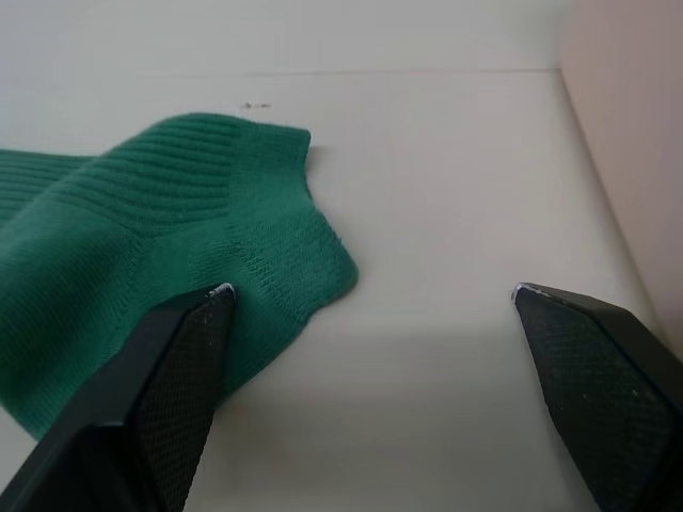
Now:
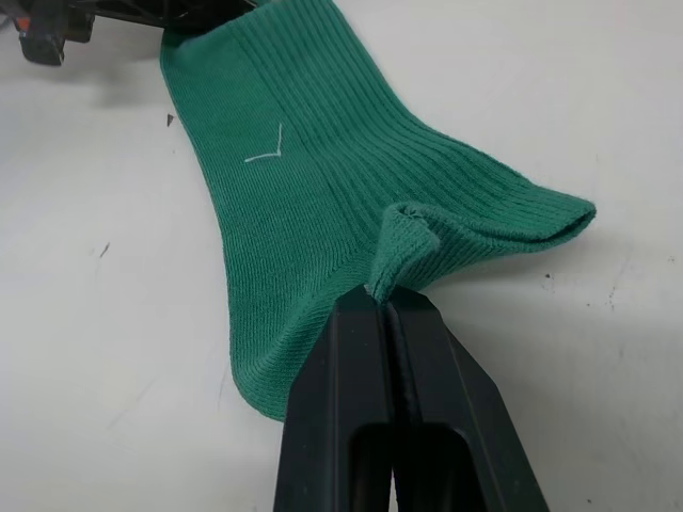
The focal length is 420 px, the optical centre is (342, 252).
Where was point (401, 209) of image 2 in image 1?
moved
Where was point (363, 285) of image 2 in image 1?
moved
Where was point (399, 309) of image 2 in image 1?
on the gripper
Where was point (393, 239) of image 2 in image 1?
moved
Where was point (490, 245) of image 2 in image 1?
moved
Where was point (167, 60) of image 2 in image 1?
out of view
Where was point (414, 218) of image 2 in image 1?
moved
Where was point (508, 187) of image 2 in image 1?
moved
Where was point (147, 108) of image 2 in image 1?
out of view
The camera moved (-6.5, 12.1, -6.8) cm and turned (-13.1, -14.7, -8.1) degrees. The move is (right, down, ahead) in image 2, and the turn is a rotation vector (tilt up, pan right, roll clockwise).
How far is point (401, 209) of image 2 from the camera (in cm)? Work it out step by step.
Same point in image 1: it moved, so can't triangulate
Depth by eye ≈ 10.1 cm
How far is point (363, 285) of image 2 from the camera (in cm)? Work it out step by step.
Same point in image 1: it moved, so can't triangulate
Depth by eye ≈ 9.4 cm
